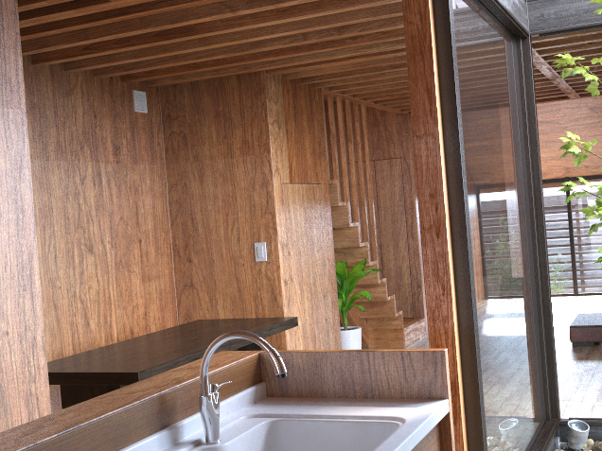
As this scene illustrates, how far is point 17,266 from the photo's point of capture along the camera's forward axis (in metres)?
2.77

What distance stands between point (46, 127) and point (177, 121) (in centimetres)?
121

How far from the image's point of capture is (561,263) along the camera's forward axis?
11.0 metres

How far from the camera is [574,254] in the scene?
1090cm

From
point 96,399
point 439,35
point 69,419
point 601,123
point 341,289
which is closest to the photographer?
point 69,419

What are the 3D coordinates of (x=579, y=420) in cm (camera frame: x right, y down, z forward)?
(159, 111, 476)

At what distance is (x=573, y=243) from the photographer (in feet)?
35.8

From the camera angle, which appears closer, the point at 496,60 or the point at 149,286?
the point at 496,60

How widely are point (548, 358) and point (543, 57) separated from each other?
7.28 ft

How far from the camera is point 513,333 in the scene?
4.14 meters

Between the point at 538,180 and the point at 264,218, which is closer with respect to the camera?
the point at 538,180

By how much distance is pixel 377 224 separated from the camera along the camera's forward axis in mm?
8823

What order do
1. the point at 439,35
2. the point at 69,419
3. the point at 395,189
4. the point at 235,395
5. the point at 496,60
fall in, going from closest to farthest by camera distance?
1. the point at 69,419
2. the point at 235,395
3. the point at 439,35
4. the point at 496,60
5. the point at 395,189

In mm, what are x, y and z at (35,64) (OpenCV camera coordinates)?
(-1490, -904, 4732)

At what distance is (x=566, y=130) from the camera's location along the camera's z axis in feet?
32.9

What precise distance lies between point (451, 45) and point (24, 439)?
2.06 meters

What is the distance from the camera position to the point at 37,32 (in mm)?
4010

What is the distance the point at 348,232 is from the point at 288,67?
194cm

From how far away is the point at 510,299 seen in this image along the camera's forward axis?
13.6 ft

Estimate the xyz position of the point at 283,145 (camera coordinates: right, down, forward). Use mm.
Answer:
(-120, -553, 5761)

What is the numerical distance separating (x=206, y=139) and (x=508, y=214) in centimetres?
234

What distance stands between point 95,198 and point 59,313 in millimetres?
773

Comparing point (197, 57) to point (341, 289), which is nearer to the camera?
point (197, 57)
